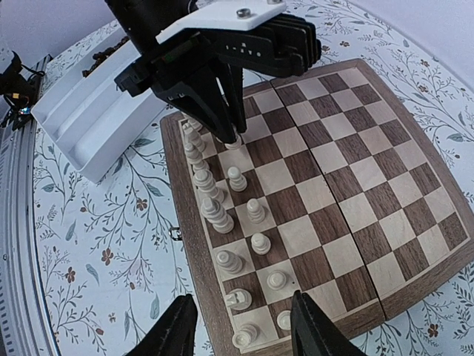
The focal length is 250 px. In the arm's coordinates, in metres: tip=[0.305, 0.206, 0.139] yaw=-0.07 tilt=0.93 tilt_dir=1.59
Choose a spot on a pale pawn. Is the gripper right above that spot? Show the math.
Pale pawn: pixel (238, 182)
Where the gripper would land: (259, 302)
Error right in the image ~ -0.013 m
Error up in the image ~ 0.104 m
Image right, in the arm's axes = (cos(yaw), sin(yaw)) = (cos(-0.07), sin(-0.07)) = (0.998, -0.070)
Image up, in the arm's axes = (-sin(yaw), cos(yaw)) = (0.070, 0.998)
Move = error right * image right + error up * image up = -0.013 * (0.998, -0.070) + 0.104 * (0.070, 0.998) = (-0.006, 0.105) m
Goal = tip + move = (0.305, 0.206) + (-0.006, 0.105) = (0.299, 0.311) m
Distance to move = sqrt((-0.006)**2 + 0.105**2) = 0.105 m
Lined up (within 0.02 m)? 0.105 >= 0.02, so no
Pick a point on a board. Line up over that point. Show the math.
Board: pixel (367, 222)
Where the gripper would land: (259, 302)
Error right in the image ~ 0.100 m
Error up in the image ~ 0.058 m
Image right, in the arm's axes = (cos(yaw), sin(yaw)) = (cos(-0.07), sin(-0.07)) = (0.998, -0.070)
Image up, in the arm's axes = (-sin(yaw), cos(yaw)) = (0.070, 0.998)
Move = error right * image right + error up * image up = 0.100 * (0.998, -0.070) + 0.058 * (0.070, 0.998) = (0.104, 0.051) m
Goal = tip + move = (0.305, 0.206) + (0.104, 0.051) = (0.409, 0.257) m
Distance to move = sqrt(0.104**2 + 0.051**2) = 0.116 m
Lined up to begin with (within 0.02 m)? 0.116 >= 0.02, so no
